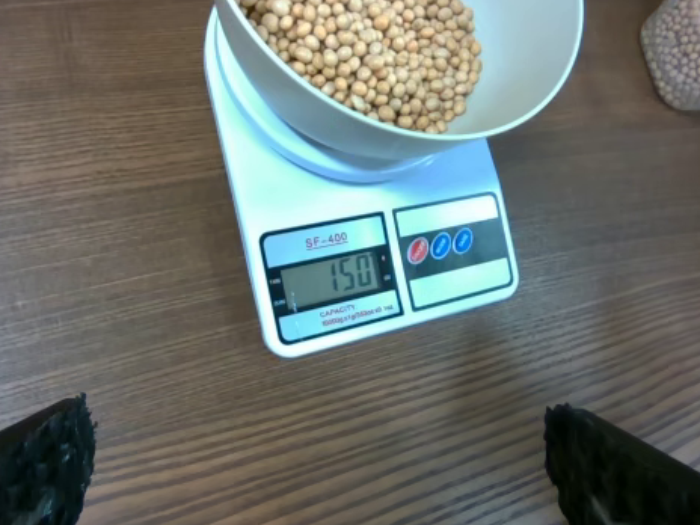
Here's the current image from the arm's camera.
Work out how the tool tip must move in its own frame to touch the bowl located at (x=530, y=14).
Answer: 0.097m right, 0.074m up, 0.193m forward
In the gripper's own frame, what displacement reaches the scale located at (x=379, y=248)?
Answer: 0.025m right, 0.037m down, 0.162m forward
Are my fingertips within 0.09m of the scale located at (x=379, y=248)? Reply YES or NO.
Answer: NO
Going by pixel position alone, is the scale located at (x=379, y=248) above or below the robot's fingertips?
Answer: above
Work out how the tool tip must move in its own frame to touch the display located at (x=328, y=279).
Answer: 0.002m left, 0.048m down, 0.146m forward
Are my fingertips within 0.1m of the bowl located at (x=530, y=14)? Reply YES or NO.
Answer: NO
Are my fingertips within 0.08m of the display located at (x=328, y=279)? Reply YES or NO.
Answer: NO
